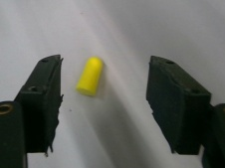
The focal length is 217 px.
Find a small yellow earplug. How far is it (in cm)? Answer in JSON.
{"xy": [89, 76], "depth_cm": 13.4}
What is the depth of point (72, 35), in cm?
16.0
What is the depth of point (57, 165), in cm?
12.5
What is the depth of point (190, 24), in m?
0.15
